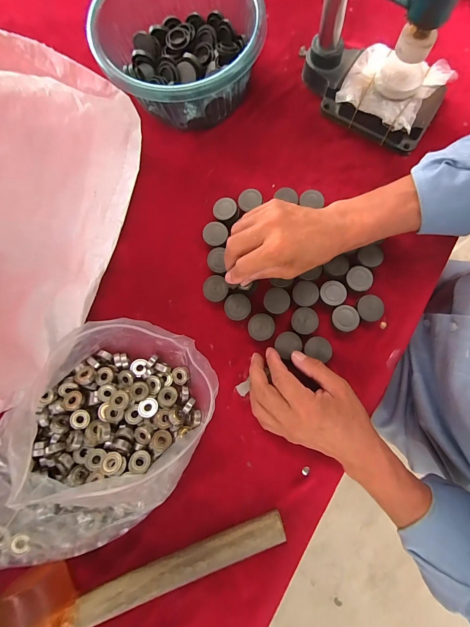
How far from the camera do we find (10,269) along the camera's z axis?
405mm

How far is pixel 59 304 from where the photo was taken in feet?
1.162

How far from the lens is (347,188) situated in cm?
36.4

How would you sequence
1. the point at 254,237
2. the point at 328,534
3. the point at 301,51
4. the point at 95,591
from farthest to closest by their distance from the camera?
1. the point at 328,534
2. the point at 301,51
3. the point at 95,591
4. the point at 254,237

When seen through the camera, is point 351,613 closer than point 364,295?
No

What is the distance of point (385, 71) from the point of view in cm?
32.5

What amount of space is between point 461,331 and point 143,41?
22.07 inches

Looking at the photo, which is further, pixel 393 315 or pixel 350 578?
pixel 350 578

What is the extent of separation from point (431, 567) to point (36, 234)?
0.604 m

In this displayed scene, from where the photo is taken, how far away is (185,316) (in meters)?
0.370

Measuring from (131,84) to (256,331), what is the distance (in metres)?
0.325

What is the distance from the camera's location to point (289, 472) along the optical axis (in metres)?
0.332

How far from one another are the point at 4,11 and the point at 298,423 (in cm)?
74.9

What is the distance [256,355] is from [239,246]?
13.1cm

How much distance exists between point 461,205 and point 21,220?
0.556 meters

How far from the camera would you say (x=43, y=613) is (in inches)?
11.99

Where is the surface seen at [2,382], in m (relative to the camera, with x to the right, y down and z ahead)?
(-0.261, 0.077, 0.351)

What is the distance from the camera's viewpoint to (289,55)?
40.2 centimetres

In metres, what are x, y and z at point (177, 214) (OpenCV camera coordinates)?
(-0.075, -0.139, 0.388)

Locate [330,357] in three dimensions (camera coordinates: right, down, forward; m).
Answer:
(0.117, 0.052, 0.328)

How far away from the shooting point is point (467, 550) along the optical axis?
25.0 cm

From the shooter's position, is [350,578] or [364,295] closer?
[364,295]

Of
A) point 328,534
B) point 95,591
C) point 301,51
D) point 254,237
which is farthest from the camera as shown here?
point 328,534
